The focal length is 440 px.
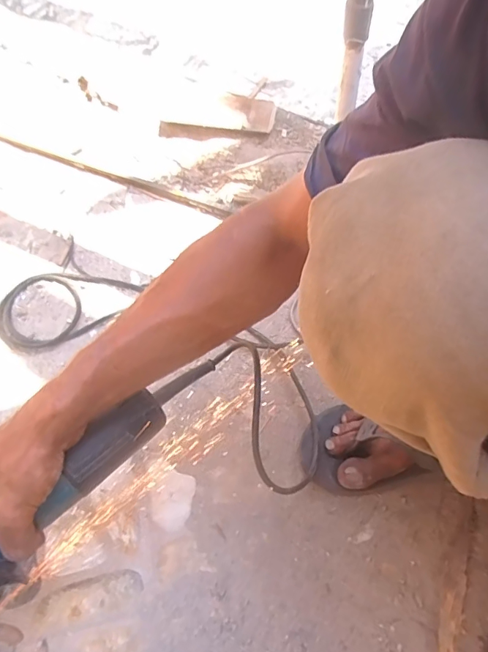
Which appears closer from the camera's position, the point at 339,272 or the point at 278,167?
the point at 339,272

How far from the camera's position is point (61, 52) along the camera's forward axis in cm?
88.4

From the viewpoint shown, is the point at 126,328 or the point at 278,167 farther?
the point at 278,167

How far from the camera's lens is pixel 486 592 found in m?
0.445

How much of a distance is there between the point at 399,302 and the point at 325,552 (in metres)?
0.422

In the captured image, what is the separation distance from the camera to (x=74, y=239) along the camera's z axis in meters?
0.718

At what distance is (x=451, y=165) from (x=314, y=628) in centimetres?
46.3

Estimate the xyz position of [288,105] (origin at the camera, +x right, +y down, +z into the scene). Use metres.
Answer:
(0.080, -0.386, 0.775)

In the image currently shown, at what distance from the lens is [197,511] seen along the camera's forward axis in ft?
1.654

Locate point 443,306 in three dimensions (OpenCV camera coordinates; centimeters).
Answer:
(6.2, -0.6, 13.2)

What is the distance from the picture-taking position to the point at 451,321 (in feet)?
0.432

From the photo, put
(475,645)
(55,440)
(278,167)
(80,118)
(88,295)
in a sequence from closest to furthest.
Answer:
(55,440), (475,645), (88,295), (278,167), (80,118)

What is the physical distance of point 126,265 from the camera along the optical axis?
27.47 inches

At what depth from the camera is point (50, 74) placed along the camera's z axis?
2.863ft

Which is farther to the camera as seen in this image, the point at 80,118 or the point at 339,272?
the point at 80,118

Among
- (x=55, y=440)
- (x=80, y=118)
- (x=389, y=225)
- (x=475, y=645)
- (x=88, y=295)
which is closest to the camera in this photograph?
(x=389, y=225)

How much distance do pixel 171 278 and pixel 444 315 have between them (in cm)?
25.8

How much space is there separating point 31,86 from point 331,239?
92.1cm

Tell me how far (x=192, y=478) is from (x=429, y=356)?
1.441 feet

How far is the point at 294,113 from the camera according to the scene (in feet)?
2.466

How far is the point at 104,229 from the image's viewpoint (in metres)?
0.730

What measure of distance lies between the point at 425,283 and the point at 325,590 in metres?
0.433

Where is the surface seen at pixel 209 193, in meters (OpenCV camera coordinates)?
(-0.056, -0.224, 0.757)
